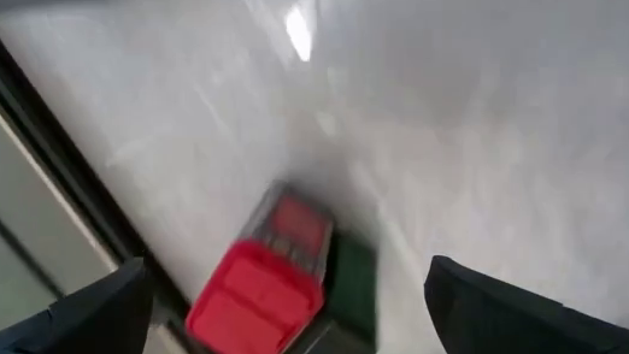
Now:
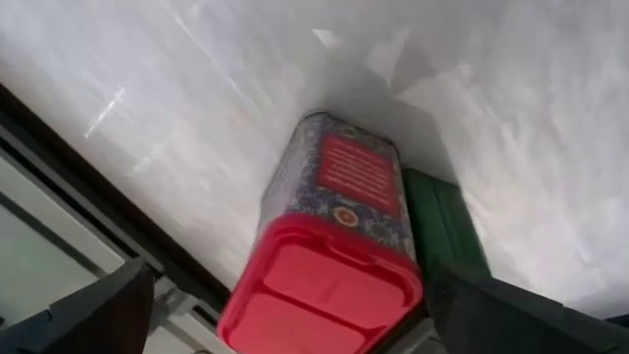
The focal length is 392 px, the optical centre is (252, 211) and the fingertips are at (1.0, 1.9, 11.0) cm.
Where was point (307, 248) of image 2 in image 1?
[252, 262]
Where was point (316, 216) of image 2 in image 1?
[261, 242]
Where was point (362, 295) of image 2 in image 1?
[283, 300]
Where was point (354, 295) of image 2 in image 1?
[278, 300]
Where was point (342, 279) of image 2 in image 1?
[272, 288]
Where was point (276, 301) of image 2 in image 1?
[228, 297]
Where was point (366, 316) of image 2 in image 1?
[285, 316]
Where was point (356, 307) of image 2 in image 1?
[279, 308]
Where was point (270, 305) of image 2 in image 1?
[224, 300]
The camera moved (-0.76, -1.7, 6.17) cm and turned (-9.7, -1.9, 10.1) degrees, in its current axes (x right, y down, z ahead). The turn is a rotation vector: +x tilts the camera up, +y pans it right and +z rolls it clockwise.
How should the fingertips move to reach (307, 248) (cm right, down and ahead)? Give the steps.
In image 1: (252, 262)
Lens distortion: small
With the camera's turn undone = (252, 262) rotated by (9.7, 1.9, -10.1) degrees = (268, 194)
Parallax in y = 194 - 248 = -54 px
Pixels from centre = 194 - 211 = -17 px
Depth = (focal length * move down - pixels from centre * move ahead) / parallax = (392 * (-1.7) - (-17) * 6.17) / (-54) = (-666.4 - (-104.89)) / (-54) = -561.51 / (-54) = 10.4 cm
Right of the camera = (x - centre x) * depth / focal length = (307 - 252) * 10.4 / 392 = 1.5 cm
Down from the camera = (y - centre y) * depth / focal length = (248 - 211) * 10.4 / 392 = 1.0 cm
Offset = (right, down, depth) - fingertips = (1.5, 1.0, 10.4) - (1.0, 1.9, 11.0) = (0.5, -0.9, -0.6) cm
Between the fingers? maybe
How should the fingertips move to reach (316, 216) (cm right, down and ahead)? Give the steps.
In image 1: (261, 242)
Lens distortion: small
With the camera's turn undone = (261, 242) rotated by (9.7, 1.9, -10.1) degrees = (273, 173)
Parallax in x = 273 - 316 = -43 px
Pixels from centre = 273 - 252 = 21 px
Depth = (focal length * move right - pixels from centre * move ahead) / parallax = (392 * (-0.76) - 21 * 6.17) / (-43) = (-297.92 - 129.57) / (-43) = -427.49 / (-43) = 9.9 cm
Right of the camera = (x - centre x) * depth / focal length = (316 - 252) * 9.9 / 392 = 1.6 cm
Down from the camera = (y - centre y) * depth / focal length = (216 - 211) * 9.9 / 392 = 0.1 cm
Offset = (right, down, depth) - fingertips = (1.6, 0.1, 9.9) - (1.0, 1.9, 11.0) = (0.6, -1.8, -1.1) cm
Between the fingers? no
